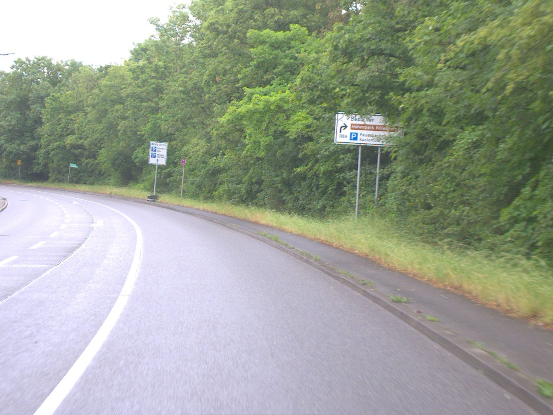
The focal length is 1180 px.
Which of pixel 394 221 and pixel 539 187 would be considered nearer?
pixel 539 187

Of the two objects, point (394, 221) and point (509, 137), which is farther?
point (394, 221)

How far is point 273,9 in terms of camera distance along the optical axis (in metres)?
53.7

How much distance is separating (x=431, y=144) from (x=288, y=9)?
2187 cm

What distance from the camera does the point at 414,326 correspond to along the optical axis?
515 inches

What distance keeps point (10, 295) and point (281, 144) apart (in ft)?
103

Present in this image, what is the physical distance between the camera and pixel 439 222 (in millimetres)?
30053

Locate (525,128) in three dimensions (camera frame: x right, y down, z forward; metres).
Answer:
(4.62, -1.45, 22.08)

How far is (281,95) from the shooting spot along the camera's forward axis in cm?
4579

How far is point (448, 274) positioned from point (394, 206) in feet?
54.7

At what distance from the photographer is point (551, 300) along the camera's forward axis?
12743mm

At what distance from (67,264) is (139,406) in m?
14.7

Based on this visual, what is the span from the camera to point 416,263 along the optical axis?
66.8 feet

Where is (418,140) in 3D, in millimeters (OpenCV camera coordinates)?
(3790, -1771, 31688)

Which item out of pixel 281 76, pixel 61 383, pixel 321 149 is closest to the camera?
pixel 61 383

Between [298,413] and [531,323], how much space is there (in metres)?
5.57

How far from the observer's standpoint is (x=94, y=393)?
8.74m

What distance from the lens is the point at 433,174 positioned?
1078 inches

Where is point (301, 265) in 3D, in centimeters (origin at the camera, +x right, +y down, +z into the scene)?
(49, 112, 2292)

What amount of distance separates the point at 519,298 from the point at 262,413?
6.62 m

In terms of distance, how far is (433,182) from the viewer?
27.7 metres

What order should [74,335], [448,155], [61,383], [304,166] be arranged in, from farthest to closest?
1. [304,166]
2. [448,155]
3. [74,335]
4. [61,383]

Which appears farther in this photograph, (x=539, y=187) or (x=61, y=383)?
(x=539, y=187)
